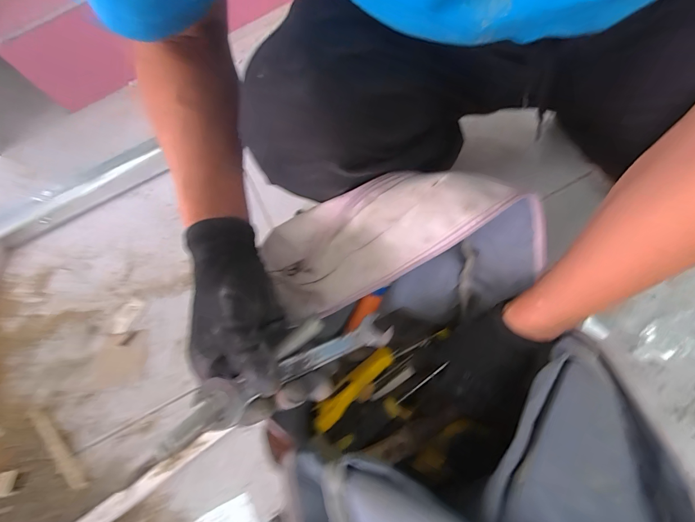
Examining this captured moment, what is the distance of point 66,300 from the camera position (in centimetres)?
56.4

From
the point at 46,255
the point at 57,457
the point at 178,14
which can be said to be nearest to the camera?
the point at 178,14

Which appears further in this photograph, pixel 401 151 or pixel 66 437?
pixel 66 437

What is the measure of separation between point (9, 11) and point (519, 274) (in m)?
0.959

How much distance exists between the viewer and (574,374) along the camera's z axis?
0.820 feet

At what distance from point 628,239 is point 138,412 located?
0.605 meters

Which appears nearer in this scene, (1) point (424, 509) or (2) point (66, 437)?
(1) point (424, 509)

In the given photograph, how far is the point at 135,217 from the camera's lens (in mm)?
627

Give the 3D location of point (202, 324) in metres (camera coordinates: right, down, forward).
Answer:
(-0.103, 0.045, 0.235)

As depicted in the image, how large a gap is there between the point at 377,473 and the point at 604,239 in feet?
0.743

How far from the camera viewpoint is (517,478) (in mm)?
219

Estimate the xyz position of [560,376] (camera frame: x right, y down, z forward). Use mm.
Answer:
(163, 88, 252)

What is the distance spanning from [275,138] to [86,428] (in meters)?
0.528

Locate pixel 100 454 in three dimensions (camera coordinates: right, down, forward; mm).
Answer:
(-346, 272, 462)

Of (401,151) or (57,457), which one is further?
(57,457)

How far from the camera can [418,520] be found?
0.208 metres

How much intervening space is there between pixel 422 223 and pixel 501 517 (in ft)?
0.658

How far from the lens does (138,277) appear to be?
57.3 centimetres

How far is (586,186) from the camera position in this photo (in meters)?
0.511

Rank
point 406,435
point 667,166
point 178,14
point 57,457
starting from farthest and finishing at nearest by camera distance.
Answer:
point 57,457 > point 406,435 > point 178,14 > point 667,166

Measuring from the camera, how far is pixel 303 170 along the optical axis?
0.768 feet

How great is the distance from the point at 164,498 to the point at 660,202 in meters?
0.599

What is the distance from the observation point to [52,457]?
46.4 cm
